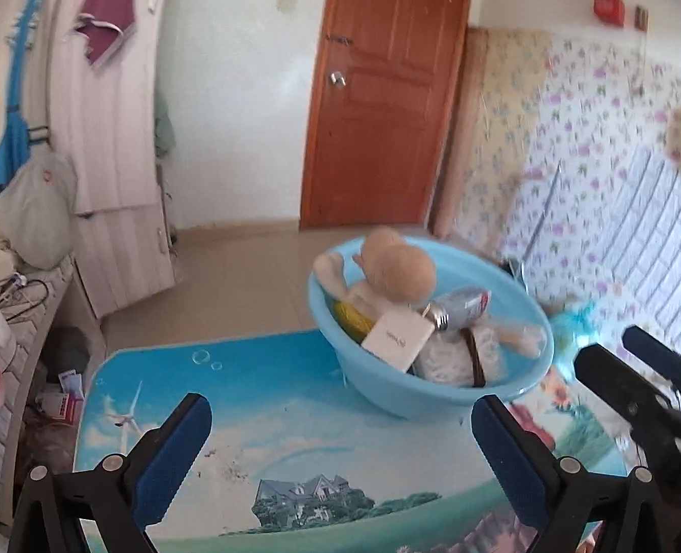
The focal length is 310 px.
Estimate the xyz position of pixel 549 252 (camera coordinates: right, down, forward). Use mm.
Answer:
(1058, -149, 1326)

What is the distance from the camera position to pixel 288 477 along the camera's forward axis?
8.35 inches

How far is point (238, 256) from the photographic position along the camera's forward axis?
151.7 cm

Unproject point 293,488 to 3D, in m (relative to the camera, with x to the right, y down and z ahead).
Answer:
(-0.038, 0.167, 0.204)

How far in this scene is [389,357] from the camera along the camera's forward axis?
0.706ft

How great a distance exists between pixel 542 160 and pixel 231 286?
5.382ft

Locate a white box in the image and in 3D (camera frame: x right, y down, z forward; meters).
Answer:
(397, 339), at (0.041, 0.045, 0.219)

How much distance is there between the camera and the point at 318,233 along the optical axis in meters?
1.81

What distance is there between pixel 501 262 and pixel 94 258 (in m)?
1.92

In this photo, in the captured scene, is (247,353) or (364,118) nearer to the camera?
(247,353)

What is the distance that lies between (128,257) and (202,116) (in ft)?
2.62

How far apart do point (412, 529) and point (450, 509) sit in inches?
1.54

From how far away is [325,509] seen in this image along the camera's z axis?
191 mm

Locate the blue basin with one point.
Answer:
(389, 393)

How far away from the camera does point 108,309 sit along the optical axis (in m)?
0.89

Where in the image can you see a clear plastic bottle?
[465, 306]

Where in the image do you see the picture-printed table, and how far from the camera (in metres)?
(287, 474), 0.214 metres

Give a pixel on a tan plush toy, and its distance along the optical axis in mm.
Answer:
(399, 270), 212 mm

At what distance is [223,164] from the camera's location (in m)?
1.44

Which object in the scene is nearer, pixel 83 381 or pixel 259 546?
pixel 259 546

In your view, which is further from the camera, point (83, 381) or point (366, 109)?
point (366, 109)

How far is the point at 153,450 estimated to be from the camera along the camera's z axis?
0.210 feet
